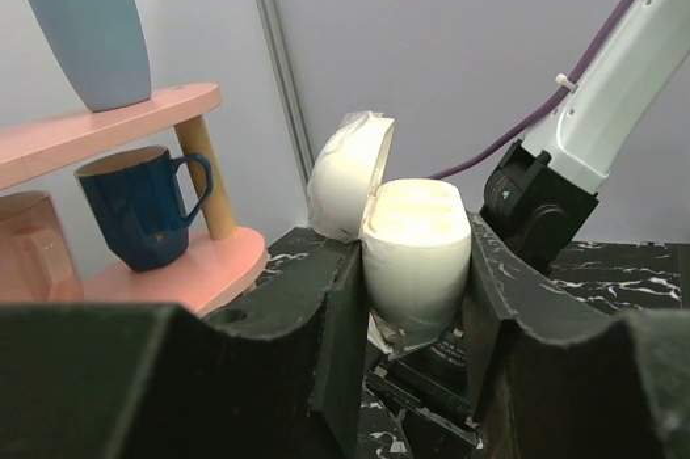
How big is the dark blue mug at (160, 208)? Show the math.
Physical size ≈ 11.4 cm
Endpoints: (134, 150), (181, 254)
Apparent size = √((181 - 134)² + (254 - 150)²) = 114 px
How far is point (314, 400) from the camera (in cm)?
5.5
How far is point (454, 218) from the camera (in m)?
0.123
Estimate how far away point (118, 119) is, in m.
0.386
